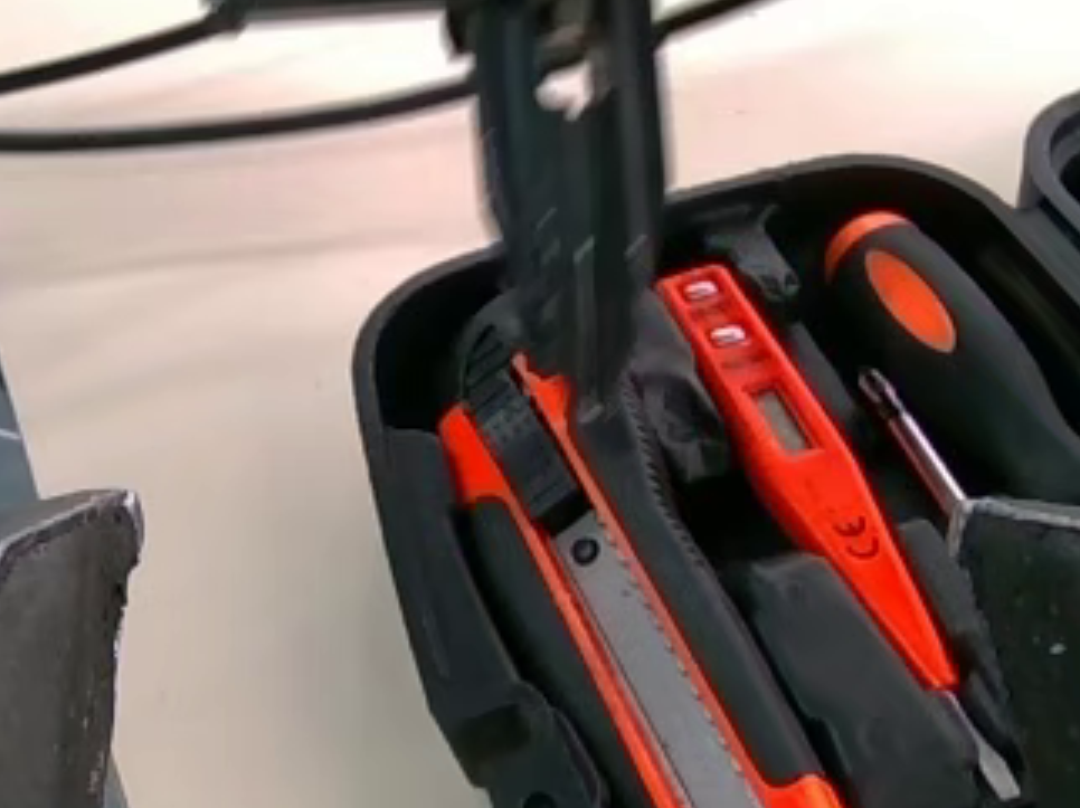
Question: Tell me how wide the slim orange tester screwdriver located at x=752, y=390 is. In cm, please.
Answer: 1.8 cm.

Question: What's the depth to the black-and-orange screwdriver located at x=917, y=336 (cm)?
Answer: 25.6 cm.

Question: what depth is the slim orange tester screwdriver located at x=752, y=390 at
In cm, please.
Answer: 25.5 cm.

